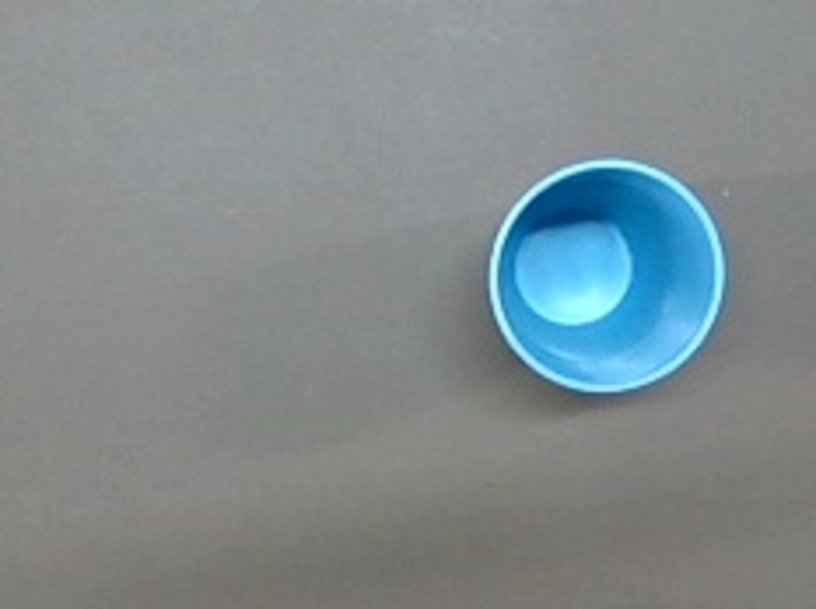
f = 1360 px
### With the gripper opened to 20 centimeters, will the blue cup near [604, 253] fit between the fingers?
Yes

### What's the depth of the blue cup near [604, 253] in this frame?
566 millimeters or so.

